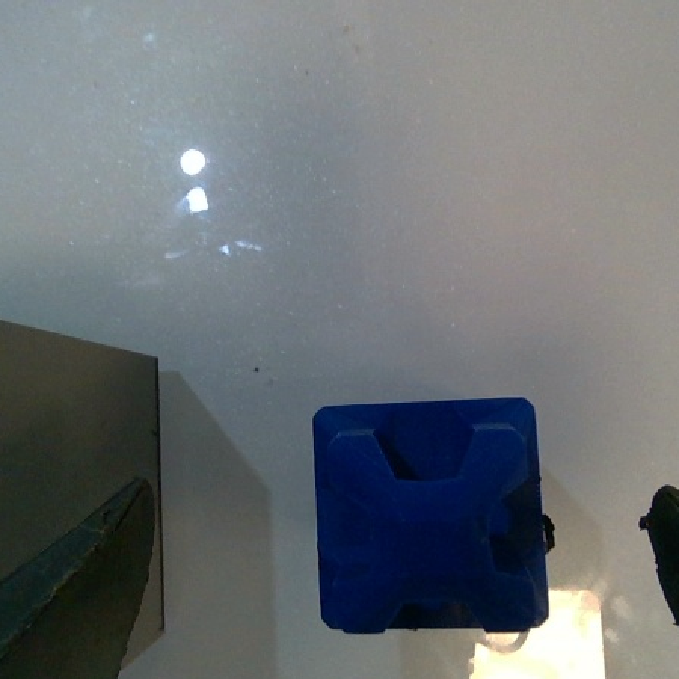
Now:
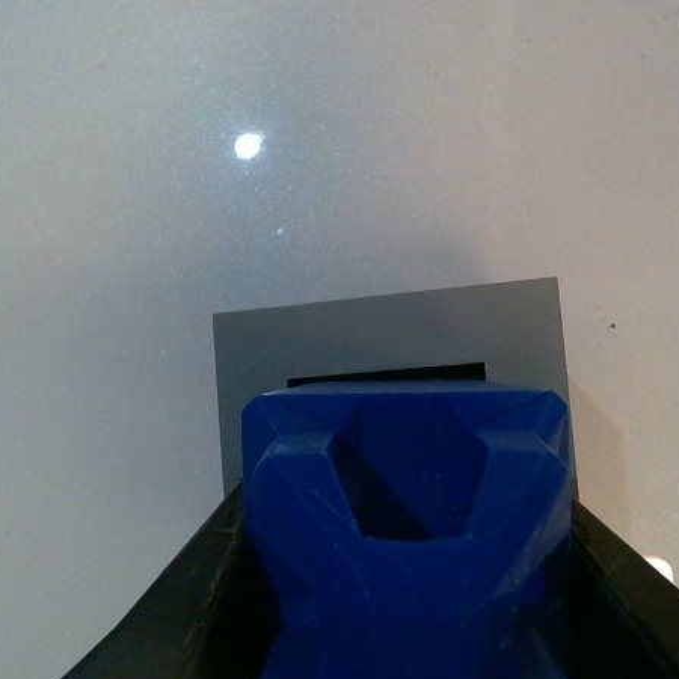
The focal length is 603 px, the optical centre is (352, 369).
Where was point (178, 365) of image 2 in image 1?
out of view
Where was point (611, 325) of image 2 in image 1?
[251, 366]
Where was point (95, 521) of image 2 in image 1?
out of view
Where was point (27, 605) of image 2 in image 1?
out of view
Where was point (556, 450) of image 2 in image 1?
on the gripper
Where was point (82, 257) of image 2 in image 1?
out of view
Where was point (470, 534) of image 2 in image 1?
on the gripper
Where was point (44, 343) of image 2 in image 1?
out of view
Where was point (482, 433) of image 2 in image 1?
on the gripper
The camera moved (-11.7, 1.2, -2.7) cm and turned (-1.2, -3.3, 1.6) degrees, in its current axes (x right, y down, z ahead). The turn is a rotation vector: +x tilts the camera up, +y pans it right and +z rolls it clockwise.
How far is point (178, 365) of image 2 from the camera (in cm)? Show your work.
Same point in image 1: out of view, so can't triangulate
Estimated depth ≈ 24.7 cm
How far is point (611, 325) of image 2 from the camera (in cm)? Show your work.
Same point in image 1: (251, 366)
Lens distortion: small
With the camera's turn undone = (251, 366) rotated by (1.2, 3.3, -1.6) degrees = (286, 356)
Disparity in x = 286 − 611 = -325 px
Pixels from centre = 286 − 352 = -66 px
Depth = (focal length × move right − pixels from centre × move ahead) / disparity = (603 × (-11.7) − (-66) × (-2.7)) / (-325) = (-7055.1 − 178.2) / (-325) = -7233.3 / (-325) = 22.3 cm
